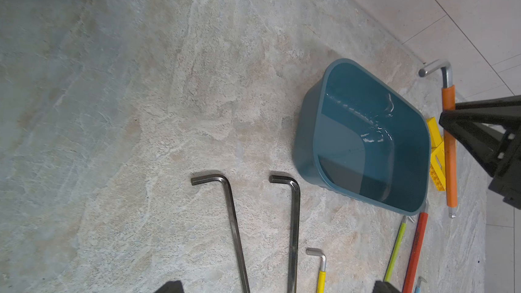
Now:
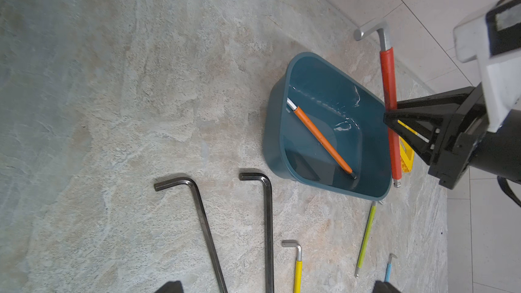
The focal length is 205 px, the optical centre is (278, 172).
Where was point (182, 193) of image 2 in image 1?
[215, 190]
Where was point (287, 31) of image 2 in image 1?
[324, 40]
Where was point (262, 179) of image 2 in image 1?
[291, 183]
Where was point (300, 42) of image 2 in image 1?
[337, 51]
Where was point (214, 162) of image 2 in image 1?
[247, 163]
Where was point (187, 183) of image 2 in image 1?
[220, 180]
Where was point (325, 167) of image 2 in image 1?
[355, 177]
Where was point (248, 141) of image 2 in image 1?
[280, 145]
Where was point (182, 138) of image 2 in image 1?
[220, 137]
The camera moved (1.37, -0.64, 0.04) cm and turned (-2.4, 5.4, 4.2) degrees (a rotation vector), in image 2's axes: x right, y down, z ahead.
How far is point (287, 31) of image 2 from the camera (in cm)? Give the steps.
Same point in image 1: (324, 40)
Lens distortion: small, but non-square pixels can throw off triangulation
Depth ~ 32.6 cm
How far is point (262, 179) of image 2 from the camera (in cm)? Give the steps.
Same point in image 1: (291, 183)
Lens distortion: small
With the camera's turn undone = (291, 183) rotated by (2.4, -5.4, -4.2) degrees = (272, 174)
Shift in x = 272 - 262 = 10 px
Pixels from centre = 272 - 278 = -6 px
Depth = (focal length * move right - pixels from centre * move ahead) / shift = (205 * 1.37 - (-6) * 0.04) / 10 = (280.85 - (-0.24)) / 10 = 281.09 / 10 = 28.1 cm
